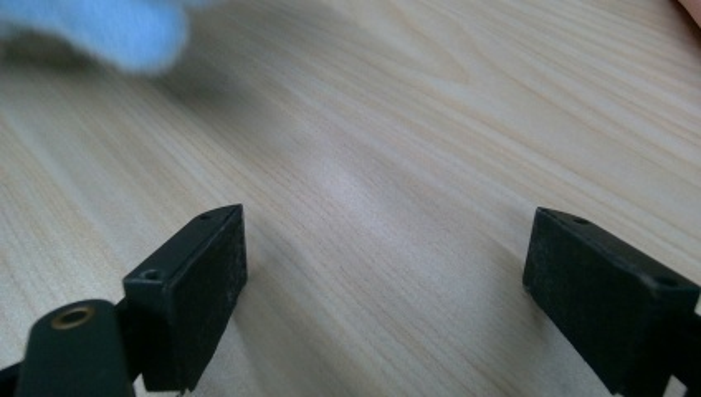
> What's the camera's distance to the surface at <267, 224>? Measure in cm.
roughly 11.1cm
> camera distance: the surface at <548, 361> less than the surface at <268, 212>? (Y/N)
Y
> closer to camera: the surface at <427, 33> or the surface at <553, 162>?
the surface at <553, 162>
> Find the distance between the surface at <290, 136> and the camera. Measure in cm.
roughly 12.7cm
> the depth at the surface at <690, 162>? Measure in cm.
roughly 12.2cm
